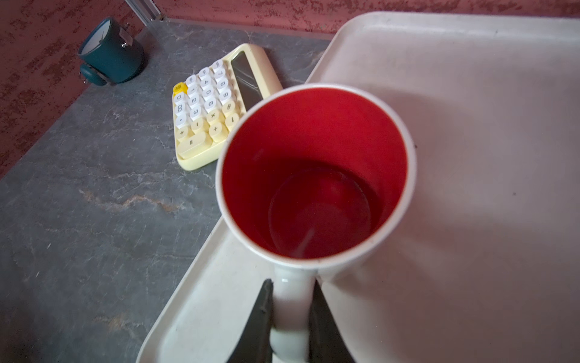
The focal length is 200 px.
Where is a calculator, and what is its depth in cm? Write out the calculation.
Position in the image: (218, 93)
Edges: (174, 135), (275, 73)
Apparent span = √((275 - 174)² + (135 - 73)²) = 119 px
Physical span ≈ 12.6 cm
Depth = focal length · physical span / apparent span = 200 · 12.6 / 119 = 21.2 cm
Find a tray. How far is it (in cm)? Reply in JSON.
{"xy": [466, 290], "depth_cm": 11.9}
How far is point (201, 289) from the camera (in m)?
0.166
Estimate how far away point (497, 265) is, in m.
0.119
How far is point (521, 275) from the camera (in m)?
0.115
